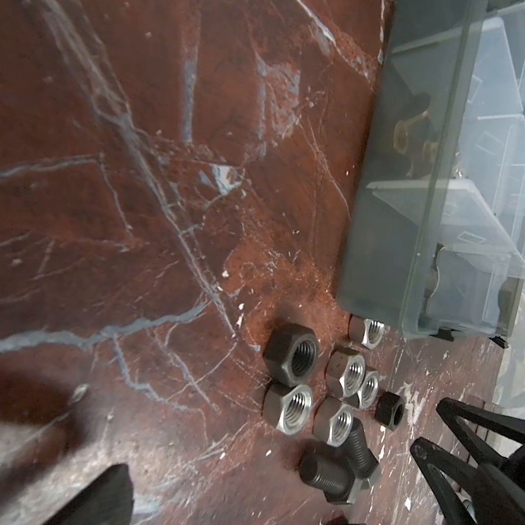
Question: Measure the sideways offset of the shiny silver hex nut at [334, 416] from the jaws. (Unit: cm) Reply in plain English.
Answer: Laterally, the shiny silver hex nut at [334, 416] lies away from the gripper tips by 1.9 cm right.

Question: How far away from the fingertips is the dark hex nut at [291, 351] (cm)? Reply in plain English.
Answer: Straight-line range from the fingertips to the dark hex nut at [291, 351]: 6.0 cm.

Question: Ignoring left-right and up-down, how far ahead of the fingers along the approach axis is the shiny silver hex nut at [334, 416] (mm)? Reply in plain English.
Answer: Looking down the gripper's axis, the fingertips are behind the shiny silver hex nut at [334, 416] by 81 mm.

